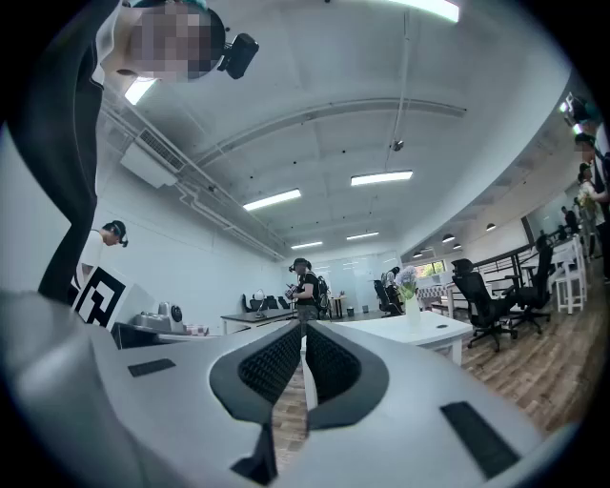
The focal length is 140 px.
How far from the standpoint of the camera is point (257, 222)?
512.2cm

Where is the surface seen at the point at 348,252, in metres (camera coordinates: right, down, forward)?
(1.845, 0.153, 5.957)

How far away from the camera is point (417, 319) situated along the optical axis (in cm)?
56.7

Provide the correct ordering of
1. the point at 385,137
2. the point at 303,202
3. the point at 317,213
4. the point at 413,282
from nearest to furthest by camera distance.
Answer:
the point at 413,282 → the point at 385,137 → the point at 303,202 → the point at 317,213

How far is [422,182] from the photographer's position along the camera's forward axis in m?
3.345

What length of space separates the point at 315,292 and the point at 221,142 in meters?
2.794

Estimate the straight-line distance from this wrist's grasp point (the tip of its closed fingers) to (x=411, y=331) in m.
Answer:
0.816

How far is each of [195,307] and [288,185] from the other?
144.03 inches

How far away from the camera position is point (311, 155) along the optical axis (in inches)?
107.84

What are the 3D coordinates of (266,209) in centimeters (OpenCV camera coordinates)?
(-124.1, -127.1, 448.2)

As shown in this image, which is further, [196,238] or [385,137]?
[196,238]

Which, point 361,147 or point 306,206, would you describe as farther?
point 306,206

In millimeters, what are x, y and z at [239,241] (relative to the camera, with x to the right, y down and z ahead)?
(-2084, -222, 4384)

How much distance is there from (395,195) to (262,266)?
537.9 cm

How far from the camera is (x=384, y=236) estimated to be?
5.777 meters

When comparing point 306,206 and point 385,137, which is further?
point 306,206

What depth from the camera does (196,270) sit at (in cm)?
280.0

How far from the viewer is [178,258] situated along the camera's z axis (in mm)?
2408

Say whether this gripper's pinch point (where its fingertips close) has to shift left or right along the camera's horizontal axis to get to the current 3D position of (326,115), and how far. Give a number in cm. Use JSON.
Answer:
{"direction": "right", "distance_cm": 34.1}

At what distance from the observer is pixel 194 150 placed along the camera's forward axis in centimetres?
187.1

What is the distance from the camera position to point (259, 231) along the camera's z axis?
5208 millimetres

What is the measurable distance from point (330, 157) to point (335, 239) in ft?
12.577

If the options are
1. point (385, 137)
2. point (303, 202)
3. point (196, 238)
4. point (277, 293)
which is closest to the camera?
point (385, 137)

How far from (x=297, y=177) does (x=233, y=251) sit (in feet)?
9.091

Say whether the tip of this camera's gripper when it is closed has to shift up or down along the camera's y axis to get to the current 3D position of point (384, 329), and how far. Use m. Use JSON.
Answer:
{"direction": "down", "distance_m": 0.472}

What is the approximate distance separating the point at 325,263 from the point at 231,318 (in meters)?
4.646

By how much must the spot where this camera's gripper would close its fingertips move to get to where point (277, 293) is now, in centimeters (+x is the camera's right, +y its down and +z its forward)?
(-117.4, 190.1, 600.1)
